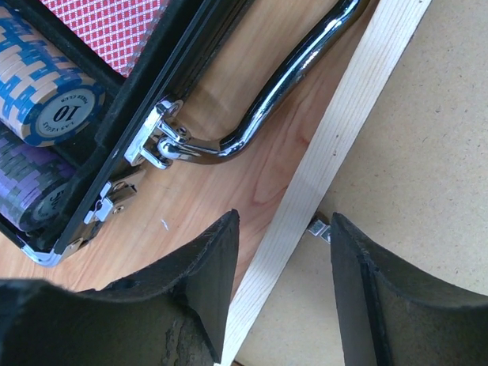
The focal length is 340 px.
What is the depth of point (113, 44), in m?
0.14
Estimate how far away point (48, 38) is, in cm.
14.0
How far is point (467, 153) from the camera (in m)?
0.14
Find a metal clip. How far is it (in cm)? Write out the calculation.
Location: (116, 195)
Opposite edges: (103, 188), (127, 205)
Apparent span = sqrt((127 - 103)^2 + (205 - 188)^2) = 29 px
True span ≈ 1.4 cm
Depth = focal length * true span / apparent span = 340 * 1.4 / 29 = 16.4 cm
